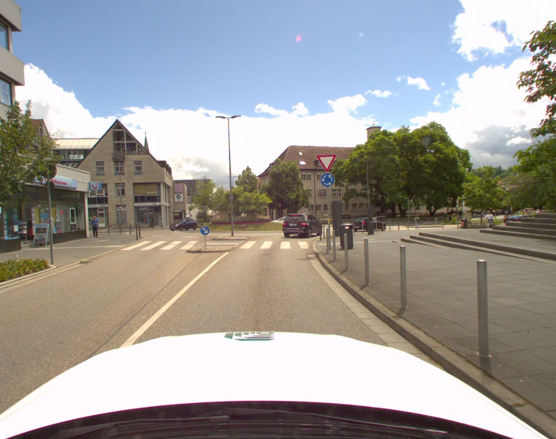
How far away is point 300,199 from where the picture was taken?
183 ft

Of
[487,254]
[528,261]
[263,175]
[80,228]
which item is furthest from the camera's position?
[263,175]

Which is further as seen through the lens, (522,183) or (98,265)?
(522,183)

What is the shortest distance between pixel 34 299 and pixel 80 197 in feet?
61.9

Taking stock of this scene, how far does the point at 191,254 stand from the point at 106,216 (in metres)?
40.8

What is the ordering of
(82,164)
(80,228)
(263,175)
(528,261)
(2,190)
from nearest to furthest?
(2,190), (528,261), (80,228), (82,164), (263,175)

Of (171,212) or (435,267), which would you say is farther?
(171,212)

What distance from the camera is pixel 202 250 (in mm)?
12680

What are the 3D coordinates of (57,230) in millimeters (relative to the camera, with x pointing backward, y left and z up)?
(-18349, 14500, -719)

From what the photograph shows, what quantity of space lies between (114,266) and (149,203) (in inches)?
1539

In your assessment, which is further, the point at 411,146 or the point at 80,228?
the point at 411,146

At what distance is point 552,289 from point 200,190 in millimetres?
59419

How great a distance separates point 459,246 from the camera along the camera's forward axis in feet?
38.3

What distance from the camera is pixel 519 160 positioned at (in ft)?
45.2

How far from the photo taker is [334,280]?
7388mm

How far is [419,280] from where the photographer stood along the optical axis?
6.52 meters

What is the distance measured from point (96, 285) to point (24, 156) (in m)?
4.54

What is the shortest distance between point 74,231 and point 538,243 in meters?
24.5

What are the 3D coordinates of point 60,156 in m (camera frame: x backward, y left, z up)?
(-9.19, 7.16, 2.04)

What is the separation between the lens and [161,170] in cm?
4578

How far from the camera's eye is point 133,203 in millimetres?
44842

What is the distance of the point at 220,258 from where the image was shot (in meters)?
10.8

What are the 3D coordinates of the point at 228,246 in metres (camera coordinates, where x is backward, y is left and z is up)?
(-14.18, 2.42, -1.28)
